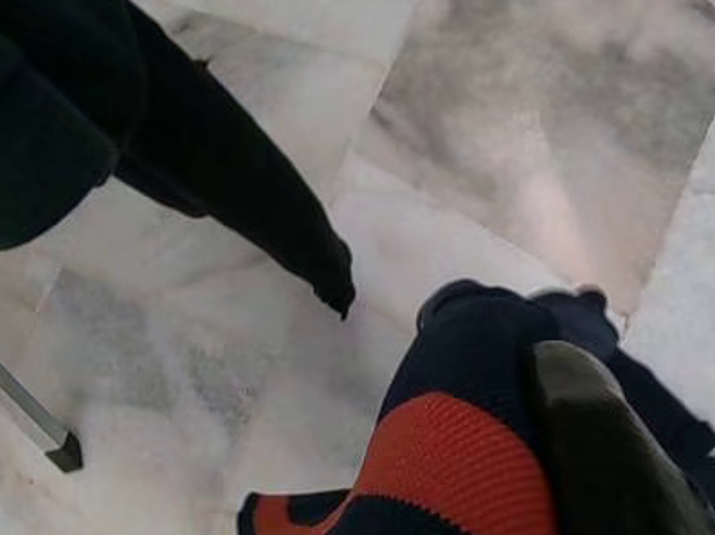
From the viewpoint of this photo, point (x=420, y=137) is 75.3 cm away.
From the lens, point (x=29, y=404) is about 69.9 cm away.
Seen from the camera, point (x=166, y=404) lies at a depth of 73.7 cm.
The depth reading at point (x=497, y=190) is 72.2 cm.
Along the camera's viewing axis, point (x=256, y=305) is 74.2 cm out.
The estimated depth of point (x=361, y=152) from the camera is 76.4 cm.
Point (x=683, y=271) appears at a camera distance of 66.5 cm.
